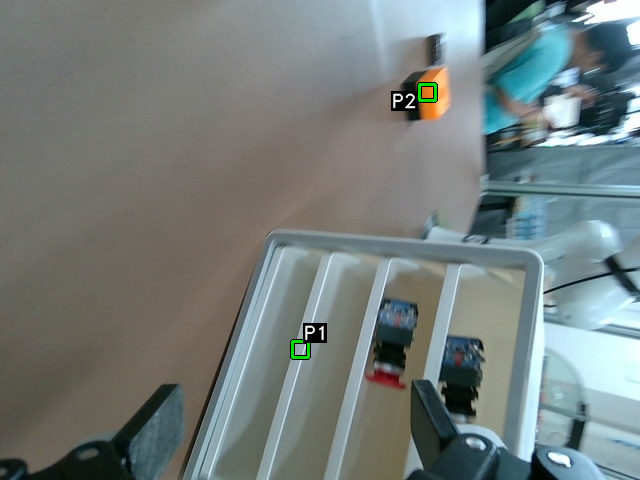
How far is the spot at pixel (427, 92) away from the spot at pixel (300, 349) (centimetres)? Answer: around 55.5 centimeters
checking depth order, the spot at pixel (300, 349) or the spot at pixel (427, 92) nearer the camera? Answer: the spot at pixel (300, 349)
